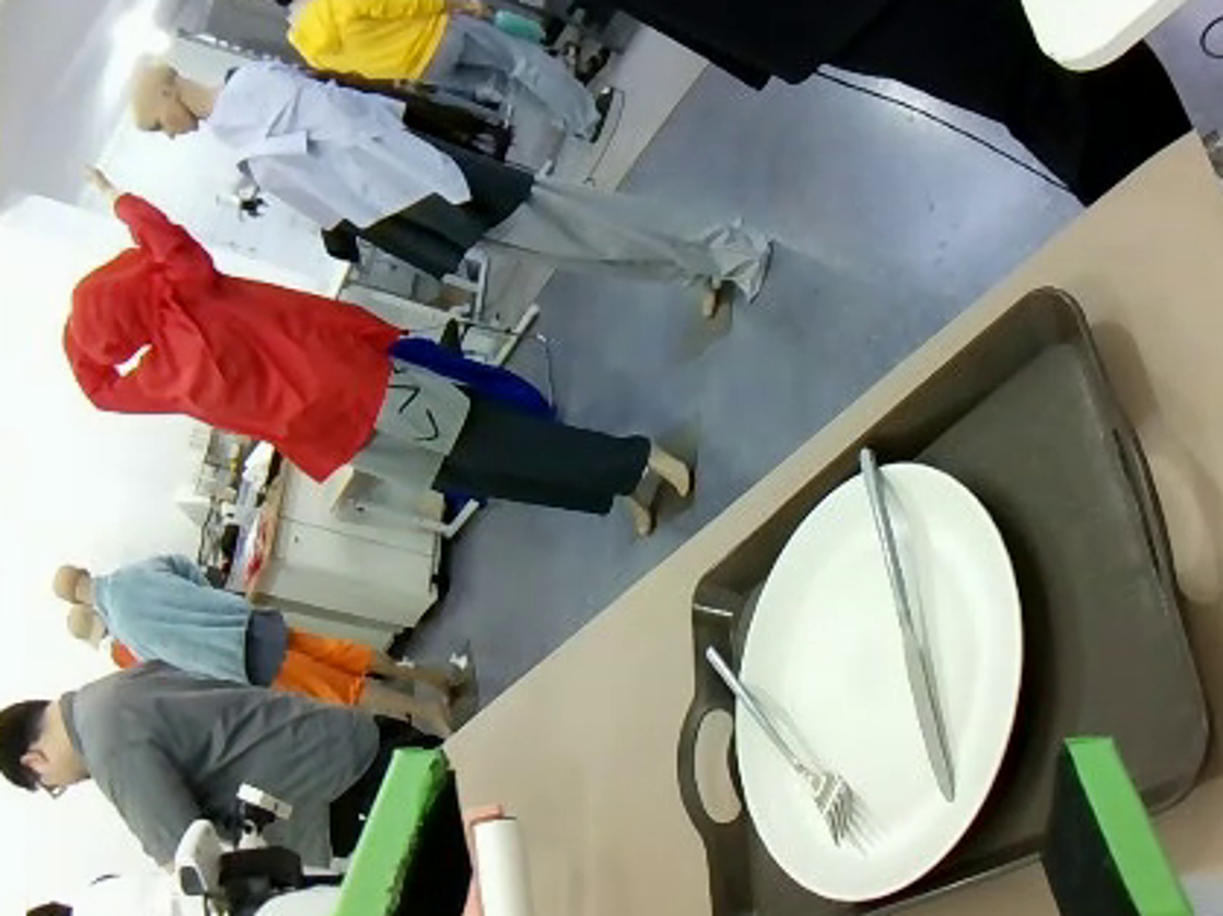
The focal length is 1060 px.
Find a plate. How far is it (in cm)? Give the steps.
Position in the image: (882, 651)
Edge pixels: (860, 899), (899, 469)
Size in pixels = √((899 − 860)² + (899 − 469)²) = 432 px
True size ≈ 25.2 cm
Distance from the camera = focal length × true size ÷ size in pixels = 1060 × 25.2 ÷ 432 = 61.8 cm
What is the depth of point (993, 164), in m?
1.97
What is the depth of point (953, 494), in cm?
58.9
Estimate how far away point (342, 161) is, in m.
2.23
